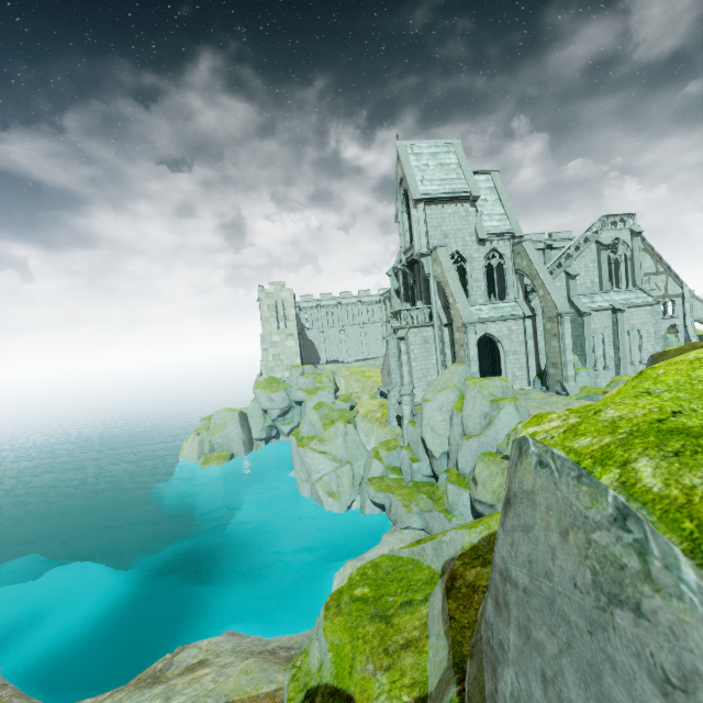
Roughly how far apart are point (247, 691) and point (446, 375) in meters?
17.9

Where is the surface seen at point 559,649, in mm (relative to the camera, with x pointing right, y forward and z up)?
(590, 997, -846)

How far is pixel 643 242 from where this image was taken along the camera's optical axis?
3447 centimetres

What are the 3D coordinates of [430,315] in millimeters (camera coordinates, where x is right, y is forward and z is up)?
(6839, 30609, 3109)

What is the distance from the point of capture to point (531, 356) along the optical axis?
1101 inches

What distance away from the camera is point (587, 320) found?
94.2ft

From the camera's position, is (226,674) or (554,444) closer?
(554,444)

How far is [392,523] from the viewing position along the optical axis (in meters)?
23.9

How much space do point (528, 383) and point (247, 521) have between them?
25.9 metres

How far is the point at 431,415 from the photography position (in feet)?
74.3

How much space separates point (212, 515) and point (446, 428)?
26.6 meters

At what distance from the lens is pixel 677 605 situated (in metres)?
0.67

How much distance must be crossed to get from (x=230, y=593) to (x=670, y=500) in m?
26.6

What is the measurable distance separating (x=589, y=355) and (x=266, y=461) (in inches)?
1392

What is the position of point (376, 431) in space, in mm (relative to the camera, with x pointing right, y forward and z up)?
(2183, 31047, -7034)

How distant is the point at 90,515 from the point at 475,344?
6107 centimetres

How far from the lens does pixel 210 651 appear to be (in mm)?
13992

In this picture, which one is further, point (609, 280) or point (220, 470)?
point (220, 470)

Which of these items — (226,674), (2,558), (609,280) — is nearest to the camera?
(226,674)

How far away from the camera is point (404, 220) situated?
30.3 meters

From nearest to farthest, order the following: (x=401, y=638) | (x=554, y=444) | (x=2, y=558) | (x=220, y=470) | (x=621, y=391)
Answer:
(x=554, y=444), (x=621, y=391), (x=401, y=638), (x=220, y=470), (x=2, y=558)

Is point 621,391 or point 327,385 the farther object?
point 327,385

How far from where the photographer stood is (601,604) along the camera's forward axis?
0.84 metres
